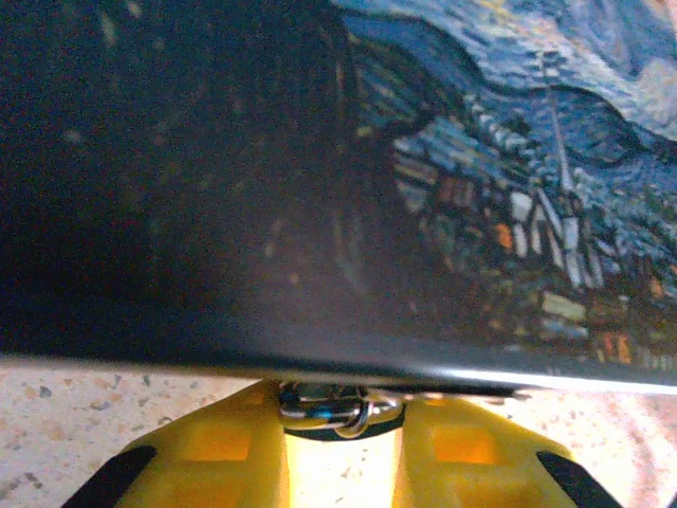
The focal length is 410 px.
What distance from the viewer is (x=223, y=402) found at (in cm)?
7.9

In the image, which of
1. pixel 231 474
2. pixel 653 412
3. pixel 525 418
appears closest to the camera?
pixel 231 474

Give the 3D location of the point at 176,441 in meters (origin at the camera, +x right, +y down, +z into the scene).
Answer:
(-0.026, 0.030, 0.066)

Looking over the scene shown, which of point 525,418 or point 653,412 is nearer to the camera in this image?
point 525,418

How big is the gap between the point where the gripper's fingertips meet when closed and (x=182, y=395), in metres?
0.04

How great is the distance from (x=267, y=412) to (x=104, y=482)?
27 millimetres

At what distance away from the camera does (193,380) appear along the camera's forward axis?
0.11 m

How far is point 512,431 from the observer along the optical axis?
0.07 metres

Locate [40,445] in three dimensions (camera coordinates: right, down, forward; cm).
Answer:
(-6.5, 4.2, 8.9)

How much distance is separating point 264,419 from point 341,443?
0.06 metres

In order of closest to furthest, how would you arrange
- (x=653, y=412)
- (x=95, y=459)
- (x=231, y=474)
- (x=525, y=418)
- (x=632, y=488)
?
1. (x=231, y=474)
2. (x=95, y=459)
3. (x=525, y=418)
4. (x=632, y=488)
5. (x=653, y=412)

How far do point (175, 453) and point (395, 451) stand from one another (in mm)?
87

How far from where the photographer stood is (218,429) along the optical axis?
2.78 inches

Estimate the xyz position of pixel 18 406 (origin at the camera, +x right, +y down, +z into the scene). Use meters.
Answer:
(-0.069, 0.033, 0.088)

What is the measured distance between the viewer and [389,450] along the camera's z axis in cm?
13.7

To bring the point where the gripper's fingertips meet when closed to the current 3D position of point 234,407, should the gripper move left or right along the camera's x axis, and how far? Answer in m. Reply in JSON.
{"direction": "left", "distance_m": 0.021}

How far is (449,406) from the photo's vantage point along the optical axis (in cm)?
7.6

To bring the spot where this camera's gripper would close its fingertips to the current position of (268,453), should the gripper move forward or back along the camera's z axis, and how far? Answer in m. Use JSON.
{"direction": "back", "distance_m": 0.029}

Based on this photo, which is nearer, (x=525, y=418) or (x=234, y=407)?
(x=234, y=407)

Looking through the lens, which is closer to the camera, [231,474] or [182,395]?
[231,474]

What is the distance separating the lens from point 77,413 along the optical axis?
3.67 inches

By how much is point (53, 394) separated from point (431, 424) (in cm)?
8.3

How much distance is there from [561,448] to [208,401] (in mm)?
83

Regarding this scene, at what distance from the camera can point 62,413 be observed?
0.301 ft

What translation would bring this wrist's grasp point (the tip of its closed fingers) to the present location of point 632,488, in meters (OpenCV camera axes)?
(0.151, 0.087, 0.118)

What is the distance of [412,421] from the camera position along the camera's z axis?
0.239ft

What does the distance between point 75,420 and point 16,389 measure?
14mm
